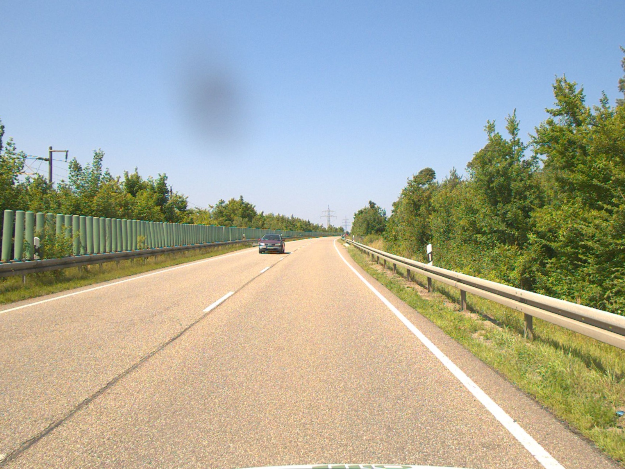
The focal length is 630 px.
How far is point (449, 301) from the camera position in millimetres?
14521

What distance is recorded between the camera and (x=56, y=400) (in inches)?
228

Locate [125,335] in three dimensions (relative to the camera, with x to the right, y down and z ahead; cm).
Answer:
(-276, 141, 938)

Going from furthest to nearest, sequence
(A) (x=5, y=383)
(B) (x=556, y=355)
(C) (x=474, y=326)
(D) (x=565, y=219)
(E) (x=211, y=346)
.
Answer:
(D) (x=565, y=219)
(C) (x=474, y=326)
(E) (x=211, y=346)
(B) (x=556, y=355)
(A) (x=5, y=383)

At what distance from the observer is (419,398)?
19.3 ft

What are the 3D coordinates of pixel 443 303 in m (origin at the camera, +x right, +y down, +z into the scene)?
(2.83, 1.43, 13.61)

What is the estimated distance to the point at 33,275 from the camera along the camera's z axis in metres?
17.5

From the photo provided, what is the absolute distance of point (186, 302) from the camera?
546 inches

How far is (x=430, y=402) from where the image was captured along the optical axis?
578 centimetres

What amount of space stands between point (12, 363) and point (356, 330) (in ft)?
16.1

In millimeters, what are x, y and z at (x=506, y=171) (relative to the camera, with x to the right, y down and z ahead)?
(6431, -1978, 20714)

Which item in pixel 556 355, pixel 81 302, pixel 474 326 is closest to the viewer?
pixel 556 355

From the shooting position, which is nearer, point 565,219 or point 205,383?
point 205,383

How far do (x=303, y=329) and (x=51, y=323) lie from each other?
428cm

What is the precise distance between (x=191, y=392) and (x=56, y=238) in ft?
45.2

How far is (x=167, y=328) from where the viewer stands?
32.8ft

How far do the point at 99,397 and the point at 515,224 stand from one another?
17209 mm

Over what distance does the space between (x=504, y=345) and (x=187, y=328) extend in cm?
489

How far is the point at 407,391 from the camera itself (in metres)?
6.16

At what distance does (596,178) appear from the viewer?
49.4 ft

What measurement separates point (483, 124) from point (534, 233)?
4245 mm

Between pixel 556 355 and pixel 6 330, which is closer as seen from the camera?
pixel 556 355

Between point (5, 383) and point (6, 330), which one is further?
point (6, 330)
